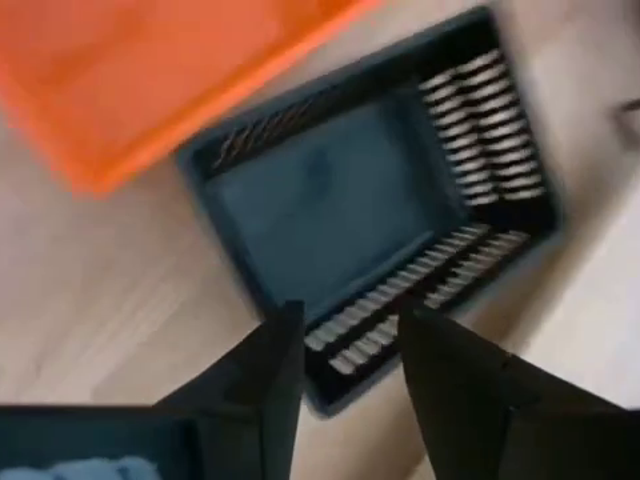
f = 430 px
closer: pixel (232, 120) or pixel (552, 258): pixel (232, 120)
pixel (96, 87) distance from lens (cm): 16.1
pixel (290, 32) z distance from camera (cm): 19.5
